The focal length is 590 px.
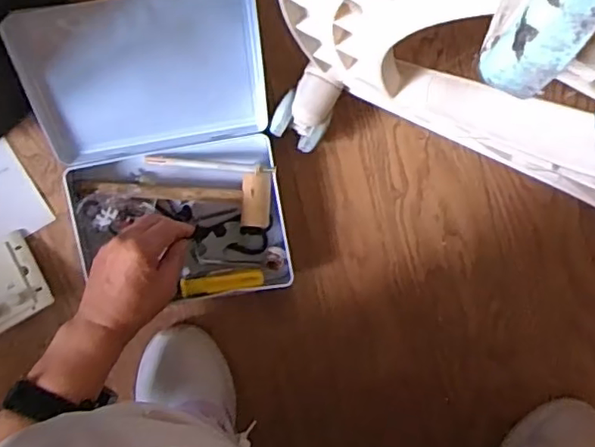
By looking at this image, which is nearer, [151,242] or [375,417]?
[151,242]

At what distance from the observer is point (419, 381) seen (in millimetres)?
657

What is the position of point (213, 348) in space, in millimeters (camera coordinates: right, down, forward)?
(-86, 126, 604)

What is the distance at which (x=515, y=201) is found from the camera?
647mm

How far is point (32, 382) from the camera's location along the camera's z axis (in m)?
0.45

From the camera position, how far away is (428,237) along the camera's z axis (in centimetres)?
63.8

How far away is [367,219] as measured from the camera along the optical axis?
2.055 feet

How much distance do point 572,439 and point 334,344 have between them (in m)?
0.28

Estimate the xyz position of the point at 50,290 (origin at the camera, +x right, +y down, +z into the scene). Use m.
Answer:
(-0.240, 0.065, 0.570)

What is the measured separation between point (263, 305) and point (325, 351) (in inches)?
3.35

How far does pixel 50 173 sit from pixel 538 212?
1.675ft

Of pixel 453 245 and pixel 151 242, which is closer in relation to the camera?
pixel 151 242

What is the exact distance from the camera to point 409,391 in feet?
2.16

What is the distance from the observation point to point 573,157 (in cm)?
41.0

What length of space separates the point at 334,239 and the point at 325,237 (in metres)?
0.01

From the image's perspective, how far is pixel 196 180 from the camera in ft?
1.96

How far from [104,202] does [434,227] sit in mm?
338

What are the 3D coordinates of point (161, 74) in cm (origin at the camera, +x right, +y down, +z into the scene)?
(-11.9, -13.1, 51.4)

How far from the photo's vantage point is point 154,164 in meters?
0.58

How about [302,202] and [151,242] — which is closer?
[151,242]

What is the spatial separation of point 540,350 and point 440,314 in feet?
0.40

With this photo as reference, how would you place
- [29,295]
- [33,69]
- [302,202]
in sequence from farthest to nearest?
[302,202] → [29,295] → [33,69]

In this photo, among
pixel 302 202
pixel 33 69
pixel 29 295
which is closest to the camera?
pixel 33 69
